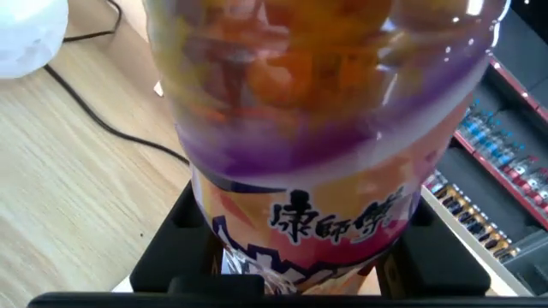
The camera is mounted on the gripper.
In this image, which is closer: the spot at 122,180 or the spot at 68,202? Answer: The spot at 68,202
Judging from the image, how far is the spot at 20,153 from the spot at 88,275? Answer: Roughly 12.5 cm
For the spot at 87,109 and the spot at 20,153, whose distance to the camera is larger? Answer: The spot at 87,109
